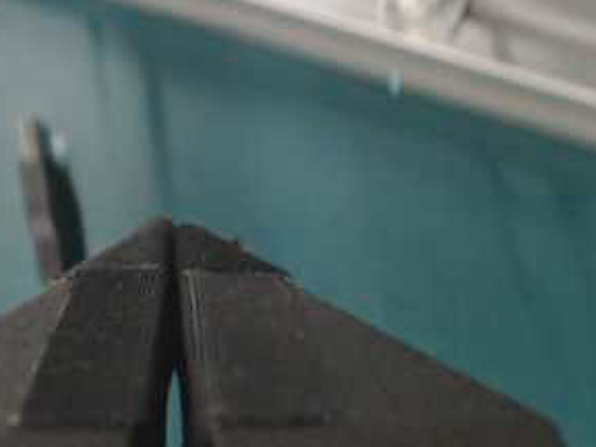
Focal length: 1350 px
Q1. Give me the depth of the spot at [87, 38]. In inches, please. Just the number.
A1. 15.4

Q2. Is the spot at [34, 162] nearer the camera than the spot at [108, 439], or is it the reverse?
A2. spot at [108, 439]

Q3. What's the distance to the spot at [261, 34] from the camera position, in inches? Just the number.
A3. 14.9

Q4. Is it more than 6 inches from the camera to the spot at [354, 34]?
A4. Yes.

Q5. dist the spot at [87, 38] to the spot at [108, 439], in inches? Just the number.
A5. 12.1

Q6. What depth does the camera see the spot at [555, 63] at, in inches? Just the number.
A6. 13.6

